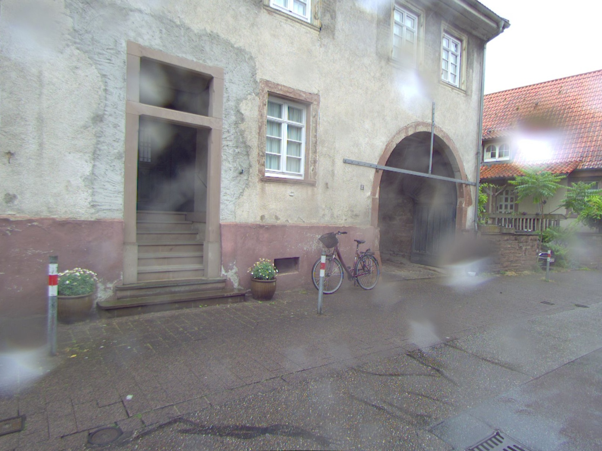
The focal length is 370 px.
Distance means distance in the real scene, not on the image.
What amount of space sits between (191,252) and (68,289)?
6.89 feet

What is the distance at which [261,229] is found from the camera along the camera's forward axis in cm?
667

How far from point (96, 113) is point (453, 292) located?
23.4 ft

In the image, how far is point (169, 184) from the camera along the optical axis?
7513 mm

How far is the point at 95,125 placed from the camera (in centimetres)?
507

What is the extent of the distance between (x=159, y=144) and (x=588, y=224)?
18850 millimetres

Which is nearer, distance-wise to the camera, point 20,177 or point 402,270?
point 20,177

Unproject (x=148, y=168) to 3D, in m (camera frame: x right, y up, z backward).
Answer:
(-3.02, 1.08, -7.33)

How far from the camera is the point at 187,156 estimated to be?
25.3 feet

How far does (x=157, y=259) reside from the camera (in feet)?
20.0

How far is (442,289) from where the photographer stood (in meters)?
7.90

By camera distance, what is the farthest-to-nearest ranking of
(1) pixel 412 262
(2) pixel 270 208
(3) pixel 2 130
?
(1) pixel 412 262 → (2) pixel 270 208 → (3) pixel 2 130

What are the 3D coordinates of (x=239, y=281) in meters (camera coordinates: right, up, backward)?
(-1.06, -0.93, -6.41)

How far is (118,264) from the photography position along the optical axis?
5.31 metres

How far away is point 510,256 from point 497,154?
10.7 meters

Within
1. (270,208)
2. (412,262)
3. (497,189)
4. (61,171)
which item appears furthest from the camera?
(497,189)

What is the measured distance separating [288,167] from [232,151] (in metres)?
1.41

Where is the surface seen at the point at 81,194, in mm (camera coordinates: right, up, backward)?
(-2953, 404, -5007)

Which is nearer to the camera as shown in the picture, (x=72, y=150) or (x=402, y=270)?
(x=72, y=150)

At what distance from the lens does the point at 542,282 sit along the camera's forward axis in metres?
9.80

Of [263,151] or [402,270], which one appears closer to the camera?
[263,151]

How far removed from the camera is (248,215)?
21.5ft

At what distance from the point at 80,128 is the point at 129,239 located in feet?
6.29
